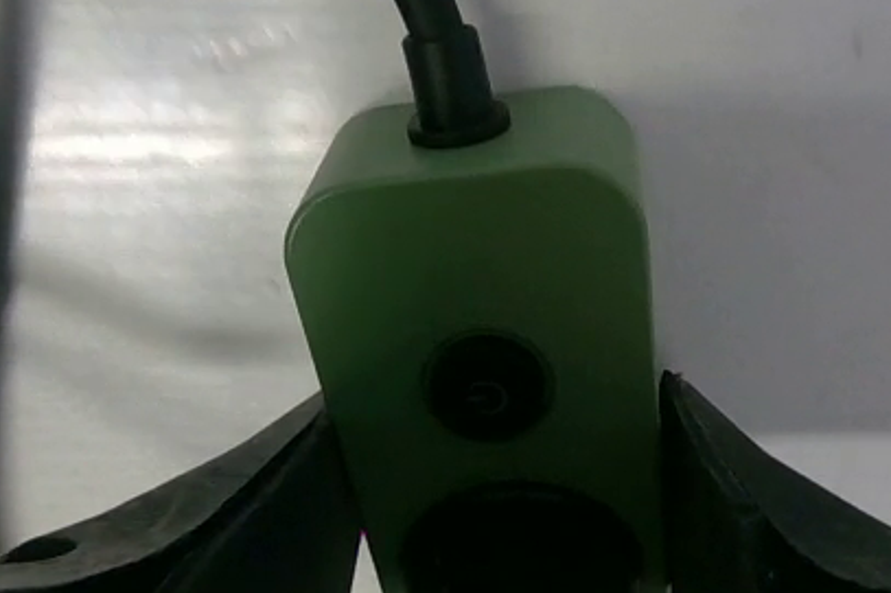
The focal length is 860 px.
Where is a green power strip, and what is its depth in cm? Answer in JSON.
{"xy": [473, 281], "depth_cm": 10.7}
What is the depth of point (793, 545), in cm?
7.7
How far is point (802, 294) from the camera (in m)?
0.14
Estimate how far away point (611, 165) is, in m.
0.10
